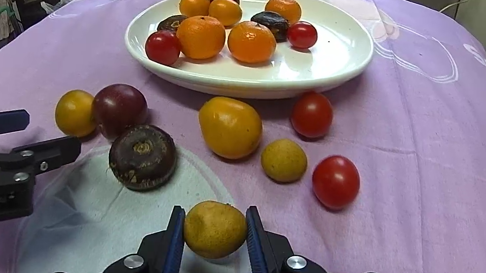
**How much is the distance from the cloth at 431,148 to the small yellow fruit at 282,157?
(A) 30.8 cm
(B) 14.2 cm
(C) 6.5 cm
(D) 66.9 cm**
(B) 14.2 cm

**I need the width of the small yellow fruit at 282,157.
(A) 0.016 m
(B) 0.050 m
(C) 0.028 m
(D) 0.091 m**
(C) 0.028 m

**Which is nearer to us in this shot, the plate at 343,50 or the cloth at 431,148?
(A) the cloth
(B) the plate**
(A) the cloth

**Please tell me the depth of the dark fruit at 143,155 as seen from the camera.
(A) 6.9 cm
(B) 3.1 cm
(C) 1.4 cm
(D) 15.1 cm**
(D) 15.1 cm

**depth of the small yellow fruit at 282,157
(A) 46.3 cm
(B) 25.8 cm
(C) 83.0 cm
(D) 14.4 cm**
(D) 14.4 cm

